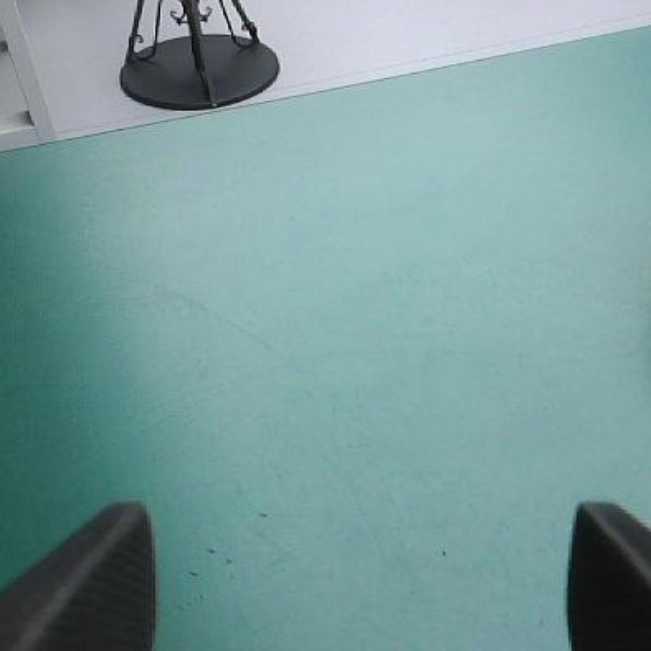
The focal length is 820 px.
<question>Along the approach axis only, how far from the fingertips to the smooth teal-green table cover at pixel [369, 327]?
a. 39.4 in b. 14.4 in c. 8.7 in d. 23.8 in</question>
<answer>b</answer>
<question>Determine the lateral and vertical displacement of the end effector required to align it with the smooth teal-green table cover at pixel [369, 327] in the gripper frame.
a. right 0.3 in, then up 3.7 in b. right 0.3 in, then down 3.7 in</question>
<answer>b</answer>
